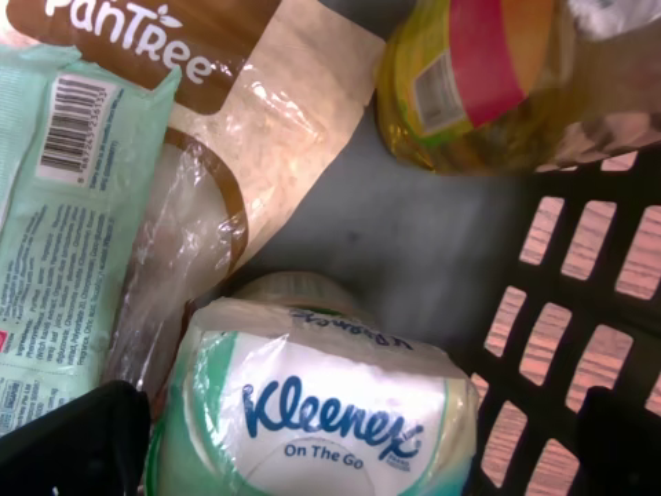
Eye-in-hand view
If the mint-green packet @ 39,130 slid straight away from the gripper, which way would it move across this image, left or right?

left

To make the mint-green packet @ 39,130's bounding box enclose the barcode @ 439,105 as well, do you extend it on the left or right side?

right

